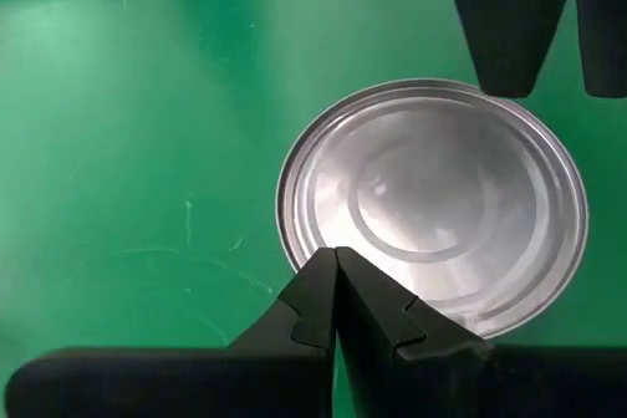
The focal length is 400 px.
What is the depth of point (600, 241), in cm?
11.9
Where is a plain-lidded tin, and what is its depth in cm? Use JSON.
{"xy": [429, 179], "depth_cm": 12.5}
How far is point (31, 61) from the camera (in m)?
0.211
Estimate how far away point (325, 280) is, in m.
0.083
